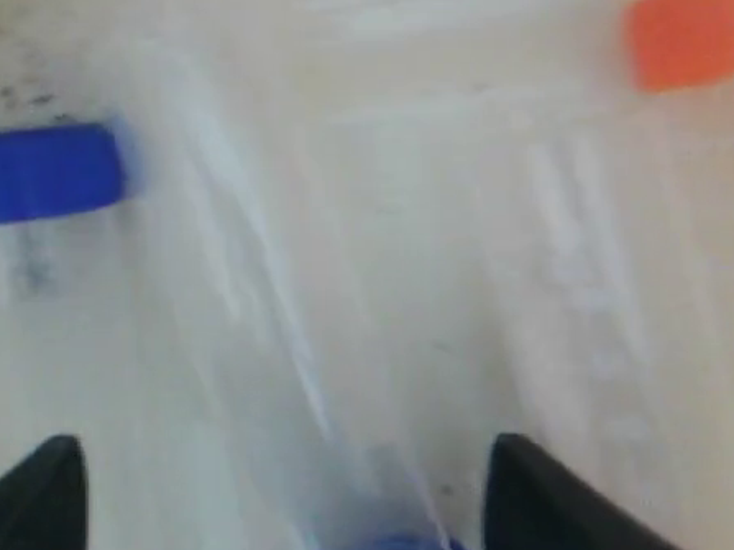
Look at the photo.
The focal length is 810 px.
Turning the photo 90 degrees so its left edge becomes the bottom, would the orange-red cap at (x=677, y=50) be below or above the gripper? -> above
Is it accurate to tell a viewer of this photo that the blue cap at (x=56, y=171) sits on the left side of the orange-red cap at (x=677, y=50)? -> yes
